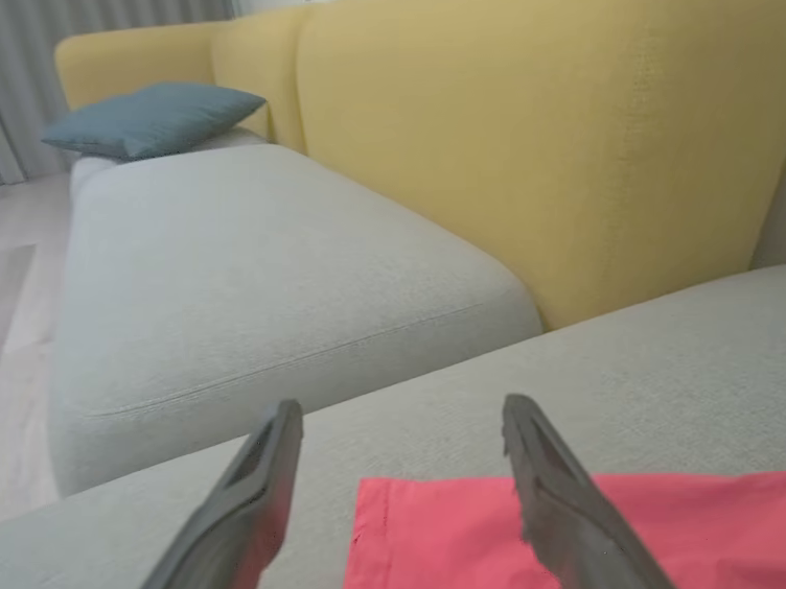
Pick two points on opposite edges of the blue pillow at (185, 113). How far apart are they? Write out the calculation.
True size ≈ 59.4 cm
Edges: (56, 146), (256, 96)
Size in pixels = √((256 - 56)² + (146 - 96)²) = 206 px
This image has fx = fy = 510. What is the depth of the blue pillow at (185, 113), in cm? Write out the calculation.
Distance = focal length · true size / size in pixels = 510 · 59.4 / 206 = 147.1 cm
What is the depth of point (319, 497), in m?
0.302
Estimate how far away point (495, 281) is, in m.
0.637
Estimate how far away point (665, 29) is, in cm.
48.1
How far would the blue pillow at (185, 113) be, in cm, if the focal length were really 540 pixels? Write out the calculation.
Distance = focal length · true size / size in pixels = 540 · 59.4 / 206 = 155.7 cm
